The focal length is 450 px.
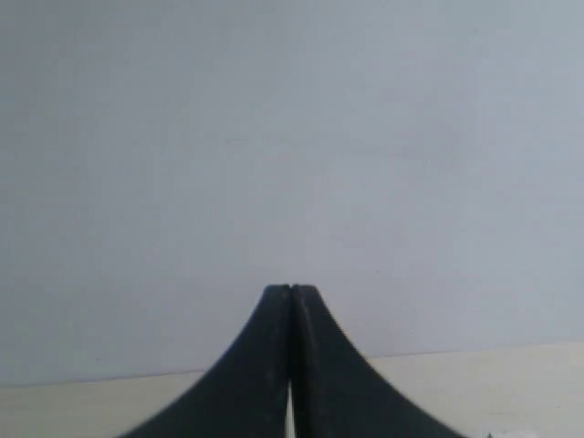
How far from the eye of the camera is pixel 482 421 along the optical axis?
2.200ft

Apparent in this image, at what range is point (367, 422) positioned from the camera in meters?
0.062

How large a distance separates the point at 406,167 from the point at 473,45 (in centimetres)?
17.8

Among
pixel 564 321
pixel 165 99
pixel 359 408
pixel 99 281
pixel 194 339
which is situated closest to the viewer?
pixel 359 408

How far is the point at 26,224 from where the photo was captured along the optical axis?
54.8 cm

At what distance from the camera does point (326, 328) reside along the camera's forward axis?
92 mm

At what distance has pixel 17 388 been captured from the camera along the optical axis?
616 mm

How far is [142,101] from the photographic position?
53.1 centimetres

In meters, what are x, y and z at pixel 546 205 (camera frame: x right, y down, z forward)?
(0.398, 0.011, 0.707)

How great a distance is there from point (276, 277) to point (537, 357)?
0.529 m

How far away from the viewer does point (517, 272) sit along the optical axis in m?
0.746

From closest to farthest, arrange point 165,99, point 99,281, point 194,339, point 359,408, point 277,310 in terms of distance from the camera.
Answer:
point 359,408 < point 277,310 < point 165,99 < point 99,281 < point 194,339

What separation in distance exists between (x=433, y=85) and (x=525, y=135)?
167 mm

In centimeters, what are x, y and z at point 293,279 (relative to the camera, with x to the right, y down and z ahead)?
(0.4, 12.0, 66.4)

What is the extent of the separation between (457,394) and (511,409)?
3.18 inches

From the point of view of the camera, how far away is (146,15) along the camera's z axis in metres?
0.502

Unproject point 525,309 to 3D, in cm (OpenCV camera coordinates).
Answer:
(40.4, 19.1, 78.0)

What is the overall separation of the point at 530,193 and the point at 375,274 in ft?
0.876

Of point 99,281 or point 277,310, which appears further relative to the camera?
point 99,281

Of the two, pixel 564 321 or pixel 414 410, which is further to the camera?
pixel 564 321

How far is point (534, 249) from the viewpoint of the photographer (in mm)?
735

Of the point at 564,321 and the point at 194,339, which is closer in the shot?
the point at 194,339

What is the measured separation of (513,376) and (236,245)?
1.755 ft
